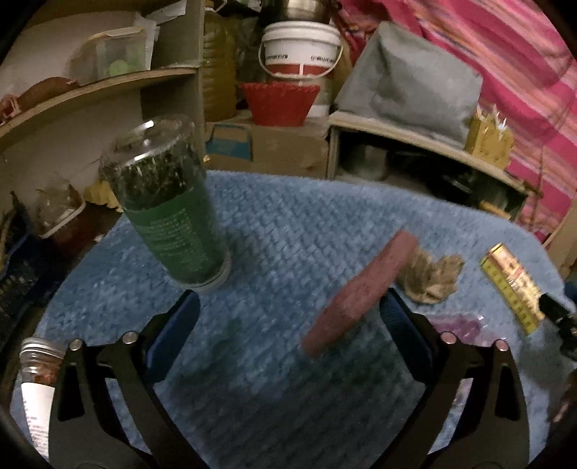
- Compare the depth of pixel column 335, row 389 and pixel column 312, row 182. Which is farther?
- Pixel column 312, row 182
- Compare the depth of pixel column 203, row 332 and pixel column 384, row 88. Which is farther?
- Pixel column 384, row 88
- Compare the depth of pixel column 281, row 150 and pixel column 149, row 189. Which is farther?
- Pixel column 281, row 150
